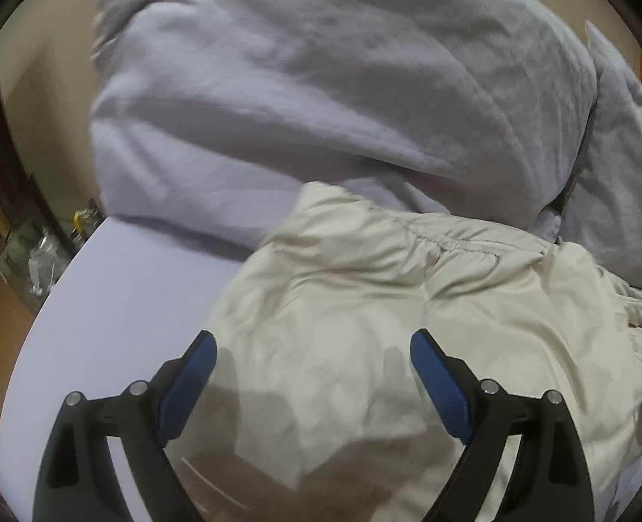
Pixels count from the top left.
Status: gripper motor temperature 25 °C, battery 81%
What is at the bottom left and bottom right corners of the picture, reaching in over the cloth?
Black gripper fingers with blue pads
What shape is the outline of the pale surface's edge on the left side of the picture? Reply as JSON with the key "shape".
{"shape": "curved"}
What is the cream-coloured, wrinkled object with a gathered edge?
It is a piece of cream fabric, probably a garment, with a gathered edge.
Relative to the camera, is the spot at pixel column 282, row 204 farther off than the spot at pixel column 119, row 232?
No.
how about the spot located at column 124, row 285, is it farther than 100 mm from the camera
Yes.
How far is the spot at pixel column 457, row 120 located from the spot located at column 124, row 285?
321 mm.
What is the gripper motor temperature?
25 °C
